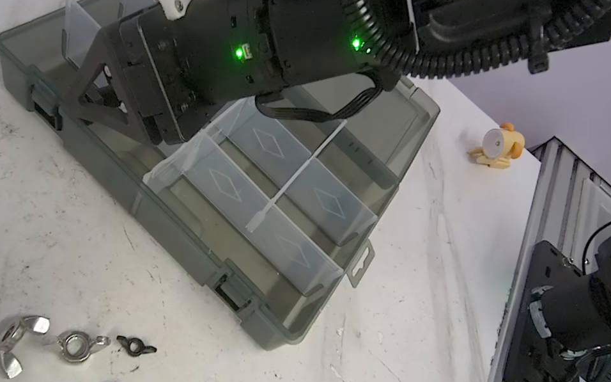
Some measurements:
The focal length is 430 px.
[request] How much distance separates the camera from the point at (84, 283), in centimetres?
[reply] 28.0 centimetres.
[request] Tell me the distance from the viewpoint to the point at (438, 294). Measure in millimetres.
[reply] 448 millimetres.
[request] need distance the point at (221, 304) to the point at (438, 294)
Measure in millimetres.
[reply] 228 millimetres.
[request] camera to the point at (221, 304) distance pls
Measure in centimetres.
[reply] 32.5 centimetres.
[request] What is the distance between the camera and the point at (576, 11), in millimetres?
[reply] 184 millimetres.
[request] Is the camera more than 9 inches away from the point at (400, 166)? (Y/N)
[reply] Y.
